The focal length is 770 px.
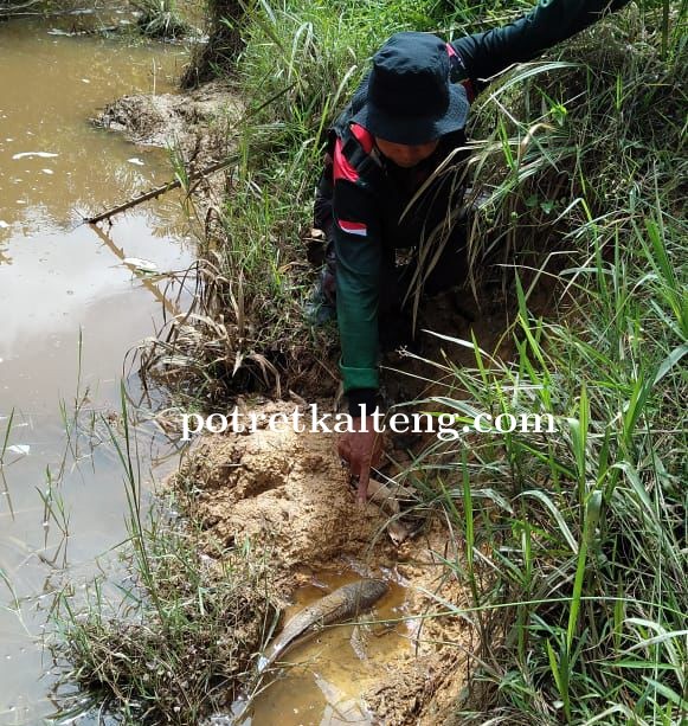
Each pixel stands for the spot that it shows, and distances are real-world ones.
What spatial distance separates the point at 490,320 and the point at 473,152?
0.65 metres

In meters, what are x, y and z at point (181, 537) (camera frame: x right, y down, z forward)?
(-0.53, 0.56, 2.48)

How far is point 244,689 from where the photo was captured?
2.20 m

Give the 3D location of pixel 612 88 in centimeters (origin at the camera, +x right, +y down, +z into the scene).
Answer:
(93, -96, 266)

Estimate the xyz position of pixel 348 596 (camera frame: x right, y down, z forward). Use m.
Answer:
(0.02, 0.74, 2.44)

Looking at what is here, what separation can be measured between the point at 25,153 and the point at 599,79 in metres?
3.95

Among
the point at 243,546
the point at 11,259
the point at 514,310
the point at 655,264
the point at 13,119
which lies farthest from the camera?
the point at 13,119

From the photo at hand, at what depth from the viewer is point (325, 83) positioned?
392 centimetres

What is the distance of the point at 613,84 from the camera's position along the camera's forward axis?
2.71 meters

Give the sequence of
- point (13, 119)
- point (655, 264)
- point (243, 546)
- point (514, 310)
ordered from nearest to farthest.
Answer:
1. point (655, 264)
2. point (243, 546)
3. point (514, 310)
4. point (13, 119)

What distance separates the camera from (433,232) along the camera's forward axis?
2854mm

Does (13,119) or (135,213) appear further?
(13,119)

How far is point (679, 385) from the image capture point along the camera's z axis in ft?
6.31

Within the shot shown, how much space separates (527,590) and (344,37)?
10.5ft

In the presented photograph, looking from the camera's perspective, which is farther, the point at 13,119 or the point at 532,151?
the point at 13,119

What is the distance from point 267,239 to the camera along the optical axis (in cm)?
345

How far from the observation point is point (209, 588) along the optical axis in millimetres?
2268

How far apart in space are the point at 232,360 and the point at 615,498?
188 centimetres

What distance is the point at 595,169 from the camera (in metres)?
2.65

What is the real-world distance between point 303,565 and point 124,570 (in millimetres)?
590

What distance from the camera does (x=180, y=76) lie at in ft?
21.7

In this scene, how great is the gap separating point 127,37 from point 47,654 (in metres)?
6.94
